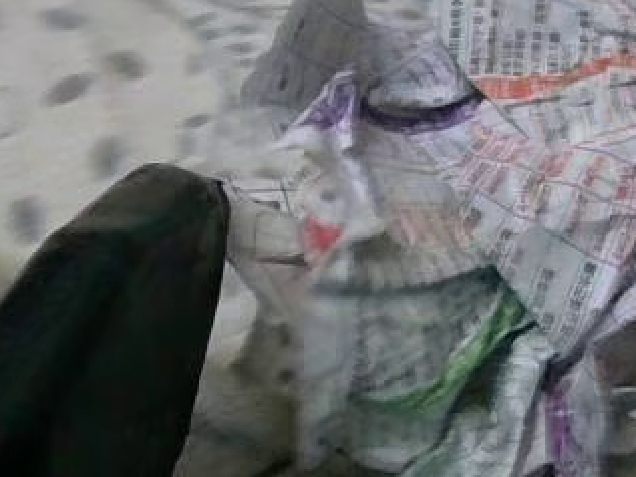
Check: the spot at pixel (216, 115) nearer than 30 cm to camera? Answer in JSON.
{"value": true}
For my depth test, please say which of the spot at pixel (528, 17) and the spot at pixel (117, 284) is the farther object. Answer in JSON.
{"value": "spot at pixel (528, 17)"}
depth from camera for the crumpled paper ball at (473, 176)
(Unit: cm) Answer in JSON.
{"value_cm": 11.8}
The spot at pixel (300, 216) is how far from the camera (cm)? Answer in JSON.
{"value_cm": 11.2}
